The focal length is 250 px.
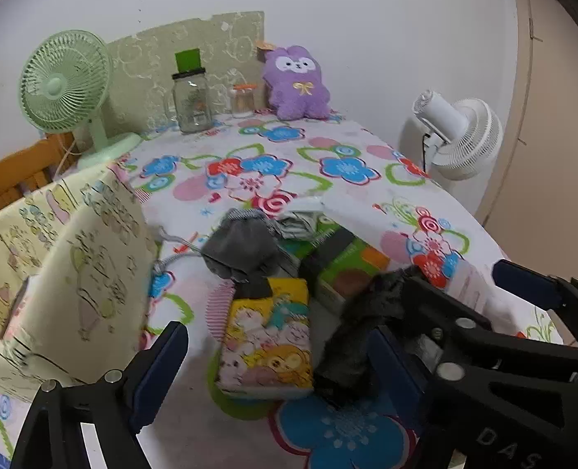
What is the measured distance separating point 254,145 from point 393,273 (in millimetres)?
320

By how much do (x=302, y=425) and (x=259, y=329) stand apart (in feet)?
0.200

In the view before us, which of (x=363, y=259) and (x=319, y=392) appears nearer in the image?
(x=319, y=392)

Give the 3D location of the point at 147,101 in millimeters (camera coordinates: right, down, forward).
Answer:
(-356, -353, 517)

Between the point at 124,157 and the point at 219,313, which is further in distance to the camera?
the point at 124,157

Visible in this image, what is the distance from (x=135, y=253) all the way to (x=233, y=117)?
49.5 centimetres

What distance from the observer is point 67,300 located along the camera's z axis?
0.077 m

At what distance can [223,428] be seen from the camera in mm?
107

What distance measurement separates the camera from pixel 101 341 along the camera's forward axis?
9.5cm

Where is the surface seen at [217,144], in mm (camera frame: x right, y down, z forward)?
(-124, -161, 416)

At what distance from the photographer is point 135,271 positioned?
0.509ft

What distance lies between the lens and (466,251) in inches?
8.27

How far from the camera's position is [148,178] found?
0.336m

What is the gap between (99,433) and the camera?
1.38 inches

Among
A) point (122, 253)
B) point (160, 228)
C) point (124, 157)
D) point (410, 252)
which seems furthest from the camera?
point (124, 157)

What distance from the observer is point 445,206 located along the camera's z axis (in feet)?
0.878

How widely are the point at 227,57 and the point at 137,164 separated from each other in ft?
1.178

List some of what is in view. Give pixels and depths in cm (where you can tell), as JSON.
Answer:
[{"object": "small orange-lidded jar", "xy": [243, 100], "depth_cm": 51.8}, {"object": "yellow cartoon tissue pack", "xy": [269, 339], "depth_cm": 12.7}, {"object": "green tissue pack", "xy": [339, 264], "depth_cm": 17.0}, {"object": "green desk fan", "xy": [63, 87]}, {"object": "crumpled black plastic bag", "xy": [356, 339], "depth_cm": 12.6}, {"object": "cream printed fabric box", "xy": [47, 277]}]
